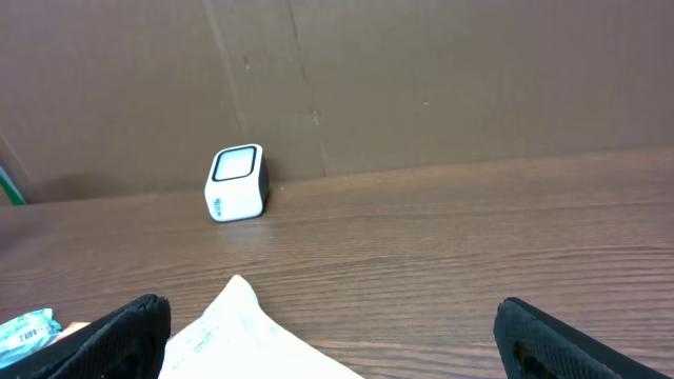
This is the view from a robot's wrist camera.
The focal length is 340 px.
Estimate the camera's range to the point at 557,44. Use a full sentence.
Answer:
Judging by eye, the point at 557,44 is 0.503 m from the camera.
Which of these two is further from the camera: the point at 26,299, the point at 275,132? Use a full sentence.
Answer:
Comparing the point at 26,299 with the point at 275,132, the object at greater depth is the point at 275,132.
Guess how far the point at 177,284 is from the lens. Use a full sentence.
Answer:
The depth of the point at 177,284 is 0.434 m.
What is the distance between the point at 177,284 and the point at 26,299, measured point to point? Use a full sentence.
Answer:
The point at 177,284 and the point at 26,299 are 0.225 m apart.
